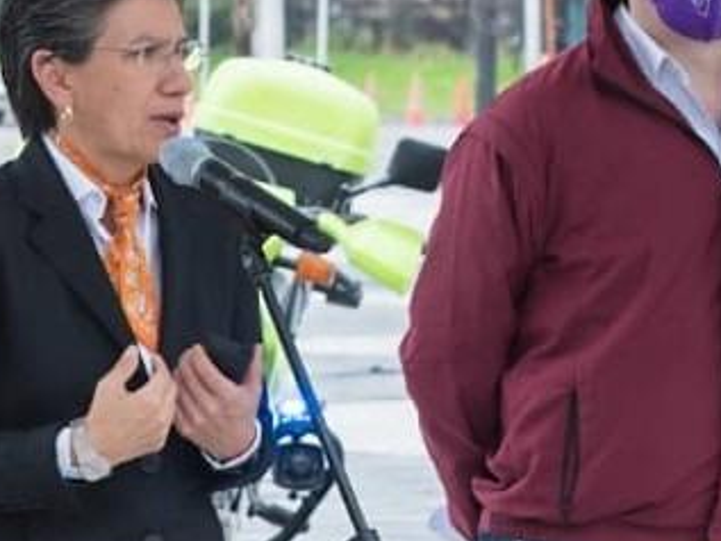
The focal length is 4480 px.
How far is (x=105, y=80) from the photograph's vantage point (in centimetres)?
494

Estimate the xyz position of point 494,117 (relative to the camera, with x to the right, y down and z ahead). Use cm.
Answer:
(17, -19, 560)

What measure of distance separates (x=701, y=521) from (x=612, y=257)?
0.34m

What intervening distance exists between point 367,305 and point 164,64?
19.6 m

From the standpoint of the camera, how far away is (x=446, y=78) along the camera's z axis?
72.2 m

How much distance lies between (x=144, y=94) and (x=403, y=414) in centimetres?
1253

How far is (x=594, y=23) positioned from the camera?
5633mm

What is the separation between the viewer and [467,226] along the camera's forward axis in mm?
5573

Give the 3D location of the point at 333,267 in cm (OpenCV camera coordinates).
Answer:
(-6, -1, 985)

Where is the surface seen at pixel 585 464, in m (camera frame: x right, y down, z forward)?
(0.28, 0.24, 5.50)

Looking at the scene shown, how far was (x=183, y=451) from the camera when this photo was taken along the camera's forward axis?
4946 millimetres

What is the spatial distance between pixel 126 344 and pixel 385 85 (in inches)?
2576

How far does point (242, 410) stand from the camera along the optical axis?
15.9 ft

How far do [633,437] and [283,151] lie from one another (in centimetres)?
458

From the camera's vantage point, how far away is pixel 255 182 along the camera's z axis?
488 centimetres

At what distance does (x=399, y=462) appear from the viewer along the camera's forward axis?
15.6m

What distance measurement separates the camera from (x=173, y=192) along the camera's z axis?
5.02 m

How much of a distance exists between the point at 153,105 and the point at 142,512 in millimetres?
449
